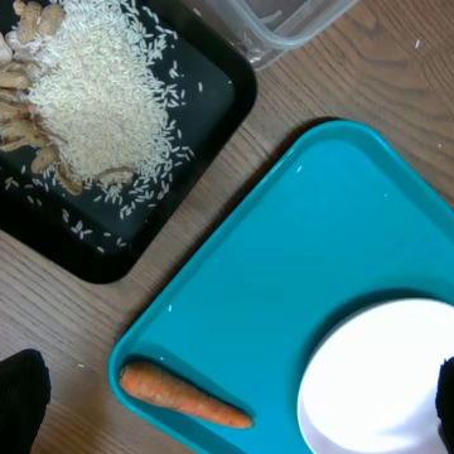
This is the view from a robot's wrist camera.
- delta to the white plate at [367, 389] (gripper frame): Right by 0.116 m, down by 0.232 m, forward by 0.207 m
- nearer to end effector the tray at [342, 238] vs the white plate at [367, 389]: The tray
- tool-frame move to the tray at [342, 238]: Right by 0.082 m, down by 0.088 m, forward by 0.235 m
